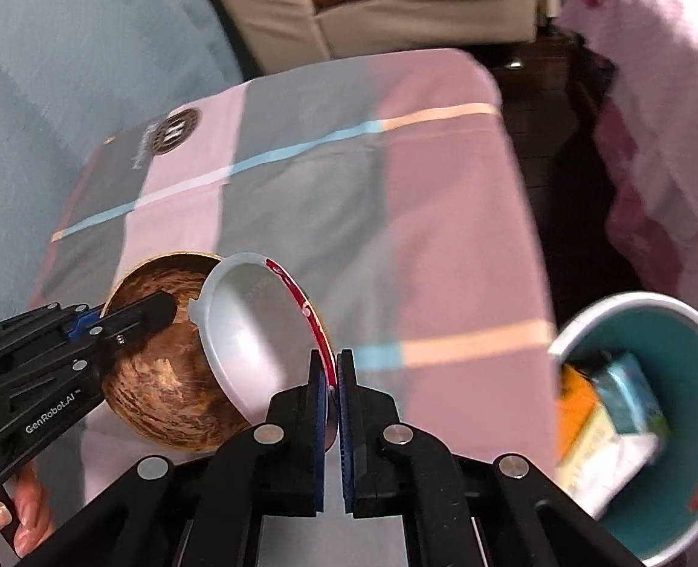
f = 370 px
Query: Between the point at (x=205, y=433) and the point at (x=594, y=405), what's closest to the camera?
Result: point at (x=205, y=433)
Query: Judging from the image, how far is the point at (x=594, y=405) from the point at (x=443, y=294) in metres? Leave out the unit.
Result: 0.21
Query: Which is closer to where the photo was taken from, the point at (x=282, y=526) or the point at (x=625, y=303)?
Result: point at (x=282, y=526)
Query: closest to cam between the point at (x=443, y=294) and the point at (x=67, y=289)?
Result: point at (x=443, y=294)
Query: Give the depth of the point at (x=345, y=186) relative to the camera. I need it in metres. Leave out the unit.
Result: 0.30
